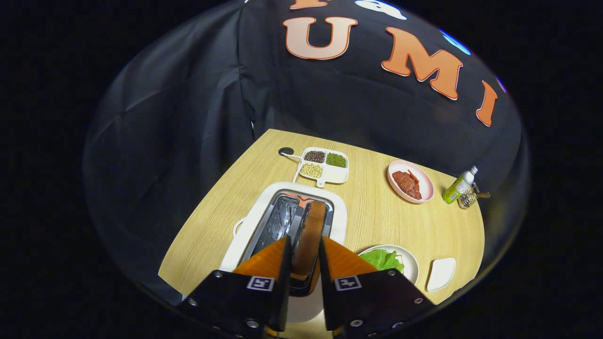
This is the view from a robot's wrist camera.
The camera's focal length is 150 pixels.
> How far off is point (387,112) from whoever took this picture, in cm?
52.2 centimeters, roughly.
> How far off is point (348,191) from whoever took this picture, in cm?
41.7 centimeters, roughly.
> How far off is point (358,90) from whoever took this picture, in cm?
50.7 centimeters, roughly.
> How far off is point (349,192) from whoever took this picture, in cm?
41.4 centimeters, roughly.
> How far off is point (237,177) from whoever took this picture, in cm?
41.7 centimeters, roughly.
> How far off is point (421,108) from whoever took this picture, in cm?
43.5 centimeters, roughly.
